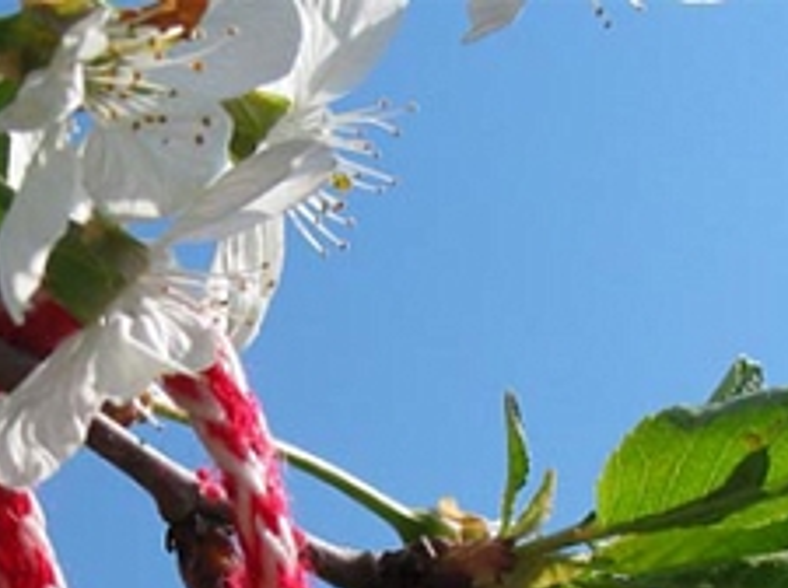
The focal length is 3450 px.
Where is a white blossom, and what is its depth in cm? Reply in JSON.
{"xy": [96, 376], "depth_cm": 18.5}
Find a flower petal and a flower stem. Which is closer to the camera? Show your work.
Flower petal: pixel (36, 222), depth ≈ 17.8 cm
Flower stem: pixel (358, 491), depth ≈ 21.5 cm
Comparison: 17.8 < 21.5
Closer to the camera: flower petal
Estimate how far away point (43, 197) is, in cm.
17.8
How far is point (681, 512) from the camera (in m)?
0.20
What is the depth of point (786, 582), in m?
0.20
